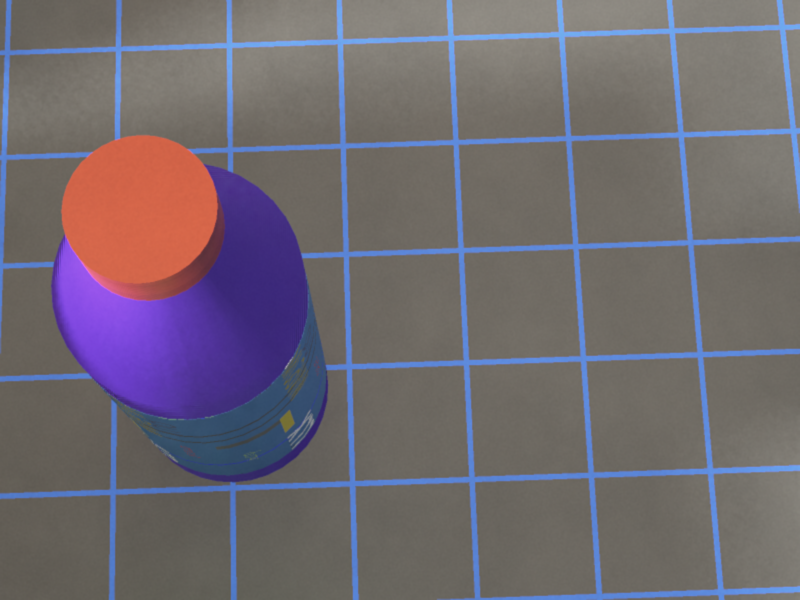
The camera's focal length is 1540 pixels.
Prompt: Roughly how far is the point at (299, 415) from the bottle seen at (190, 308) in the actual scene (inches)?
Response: Roughly 4.1 in

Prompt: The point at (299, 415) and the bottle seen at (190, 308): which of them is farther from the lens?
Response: The point at (299, 415)

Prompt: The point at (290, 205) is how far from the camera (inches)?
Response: Roughly 18.8 in

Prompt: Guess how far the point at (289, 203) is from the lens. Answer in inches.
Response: Roughly 18.8 in

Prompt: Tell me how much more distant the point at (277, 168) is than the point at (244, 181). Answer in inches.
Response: Roughly 5.2 in

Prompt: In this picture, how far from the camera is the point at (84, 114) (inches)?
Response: Roughly 19.1 in

